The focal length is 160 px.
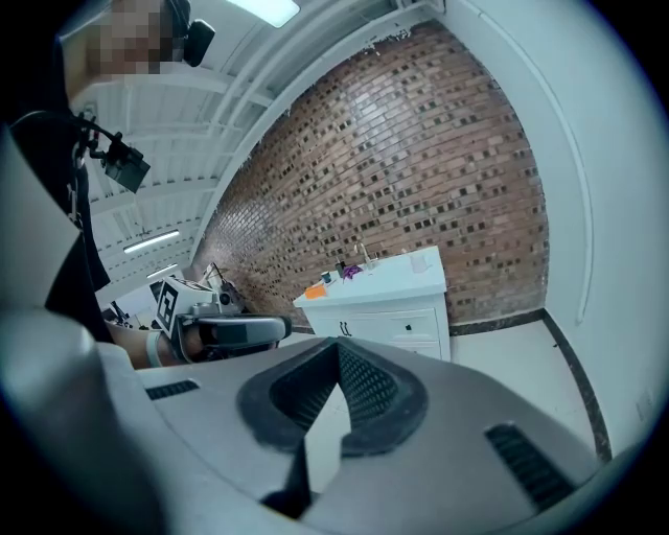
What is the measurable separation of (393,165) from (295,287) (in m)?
1.65

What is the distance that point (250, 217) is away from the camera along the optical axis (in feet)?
6.28

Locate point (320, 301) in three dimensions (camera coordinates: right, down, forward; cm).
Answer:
(-11.1, 25.5, 104.4)

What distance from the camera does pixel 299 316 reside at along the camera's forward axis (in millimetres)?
2110

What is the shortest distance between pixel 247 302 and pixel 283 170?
265.2 centimetres

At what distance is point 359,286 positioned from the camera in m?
1.04

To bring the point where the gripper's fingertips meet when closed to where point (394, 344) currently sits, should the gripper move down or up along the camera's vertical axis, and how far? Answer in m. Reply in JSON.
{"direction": "down", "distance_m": 0.446}

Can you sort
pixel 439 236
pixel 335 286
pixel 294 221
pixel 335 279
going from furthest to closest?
pixel 294 221 > pixel 335 279 > pixel 335 286 > pixel 439 236

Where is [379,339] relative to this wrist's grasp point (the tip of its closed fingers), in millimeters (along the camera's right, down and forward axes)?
(281, 426, 821)

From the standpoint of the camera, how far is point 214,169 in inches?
79.28

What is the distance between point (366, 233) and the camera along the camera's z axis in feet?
4.03

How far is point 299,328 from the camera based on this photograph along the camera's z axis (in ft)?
7.30

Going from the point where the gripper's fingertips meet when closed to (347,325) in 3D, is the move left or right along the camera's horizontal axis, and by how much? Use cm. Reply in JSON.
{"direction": "right", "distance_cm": 8.0}

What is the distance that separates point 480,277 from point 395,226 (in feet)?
2.39

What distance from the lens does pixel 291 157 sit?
130.2cm

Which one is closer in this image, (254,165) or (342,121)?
(342,121)

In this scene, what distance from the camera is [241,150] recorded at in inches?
59.24

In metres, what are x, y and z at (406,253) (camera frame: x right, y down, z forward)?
(0.518, -0.077, 1.123)

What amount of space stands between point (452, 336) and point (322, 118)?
215.3 centimetres

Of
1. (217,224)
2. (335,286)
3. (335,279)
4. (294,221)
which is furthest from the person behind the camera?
(217,224)

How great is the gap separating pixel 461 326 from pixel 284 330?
1482 mm

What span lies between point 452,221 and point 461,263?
311 millimetres

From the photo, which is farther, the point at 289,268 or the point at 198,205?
the point at 198,205

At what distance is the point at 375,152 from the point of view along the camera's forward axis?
0.96 m

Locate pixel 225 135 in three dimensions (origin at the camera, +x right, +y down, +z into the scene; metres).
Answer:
(-1.198, -1.381, 1.201)

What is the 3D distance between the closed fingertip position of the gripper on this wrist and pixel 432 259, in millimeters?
988

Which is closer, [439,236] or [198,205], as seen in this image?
[439,236]
